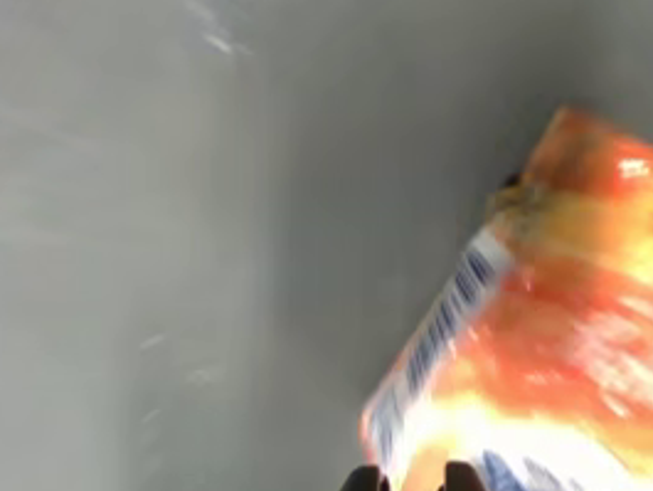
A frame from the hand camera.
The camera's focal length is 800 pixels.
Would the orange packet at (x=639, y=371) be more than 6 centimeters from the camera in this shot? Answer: Yes
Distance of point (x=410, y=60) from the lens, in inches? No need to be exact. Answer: 5 inches
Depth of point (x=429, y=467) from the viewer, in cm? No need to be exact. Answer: 13 centimeters
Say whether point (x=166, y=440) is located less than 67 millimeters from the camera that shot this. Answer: No
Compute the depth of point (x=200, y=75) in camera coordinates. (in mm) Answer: 133 millimeters
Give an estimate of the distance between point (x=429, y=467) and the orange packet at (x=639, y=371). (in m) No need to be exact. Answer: 0.04 meters
